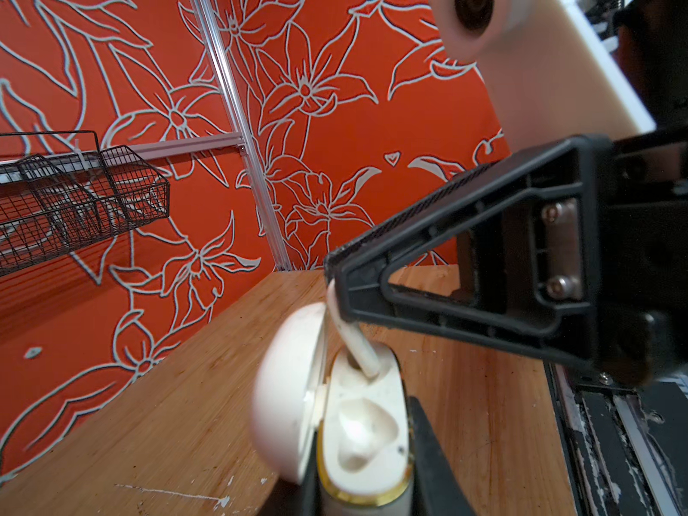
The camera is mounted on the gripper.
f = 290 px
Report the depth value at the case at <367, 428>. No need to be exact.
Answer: 7 cm
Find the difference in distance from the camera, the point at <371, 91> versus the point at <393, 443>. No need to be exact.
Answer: 63 cm
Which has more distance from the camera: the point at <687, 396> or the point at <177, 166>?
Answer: the point at <177, 166>
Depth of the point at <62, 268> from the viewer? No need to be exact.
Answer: 53 cm
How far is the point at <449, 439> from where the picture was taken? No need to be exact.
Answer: 32 cm
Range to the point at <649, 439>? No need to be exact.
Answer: 27 cm
